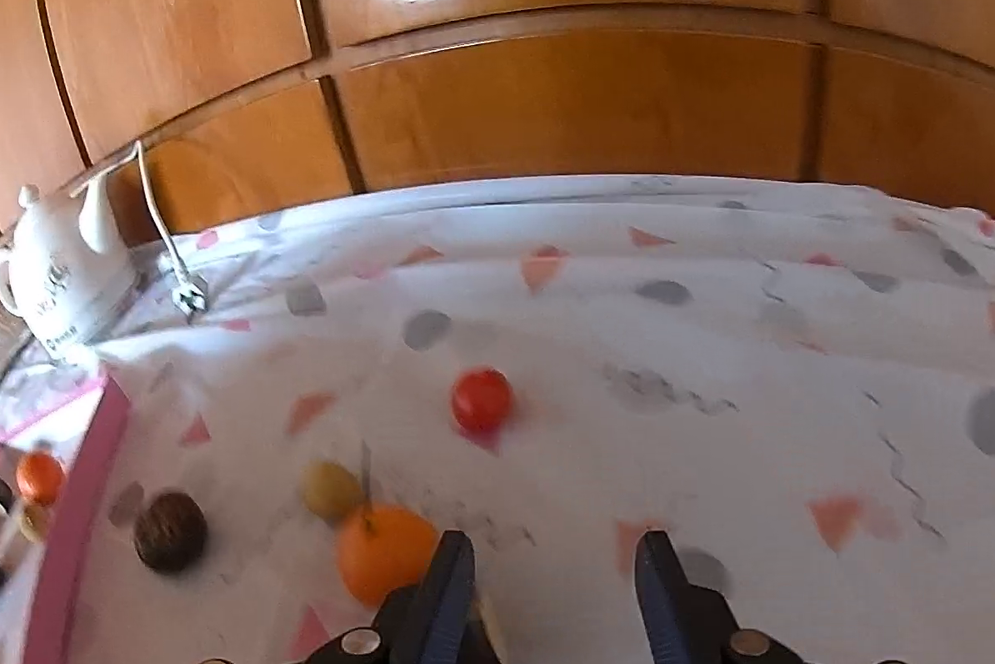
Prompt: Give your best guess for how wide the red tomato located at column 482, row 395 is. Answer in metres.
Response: Approximately 0.029 m

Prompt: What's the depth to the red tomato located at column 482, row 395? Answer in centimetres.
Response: Approximately 23.3 cm

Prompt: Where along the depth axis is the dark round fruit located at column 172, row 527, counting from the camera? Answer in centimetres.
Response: Approximately 18.8 cm

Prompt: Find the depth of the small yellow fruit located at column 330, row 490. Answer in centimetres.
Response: Approximately 20.4 cm

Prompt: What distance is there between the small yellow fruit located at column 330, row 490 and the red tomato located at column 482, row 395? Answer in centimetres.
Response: Approximately 8.1 cm

